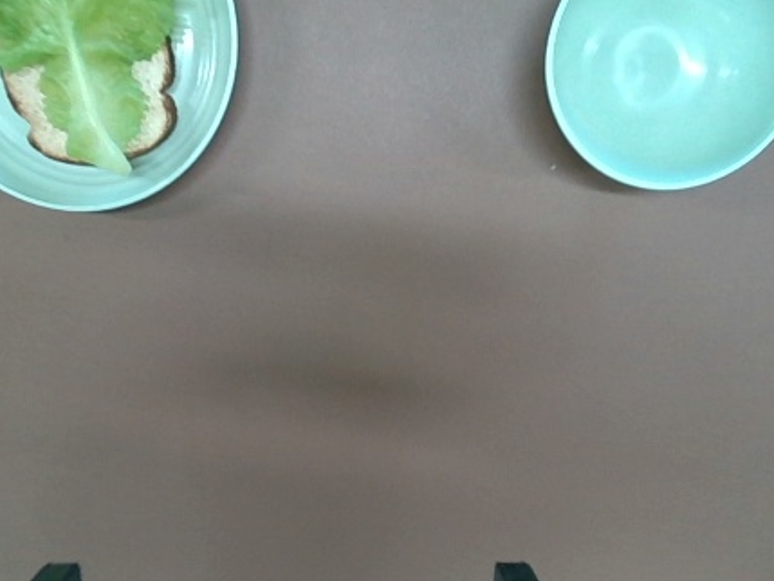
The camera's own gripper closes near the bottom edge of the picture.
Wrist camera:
The z-distance from the camera to the pale green bowl located at (679, 55) is 39 cm.
The side of the gripper that the pale green bowl located at (679, 55) is on is the right.
Going by the hand-eye camera, the hand must shift toward the pale green bowl located at (679, 55) up.
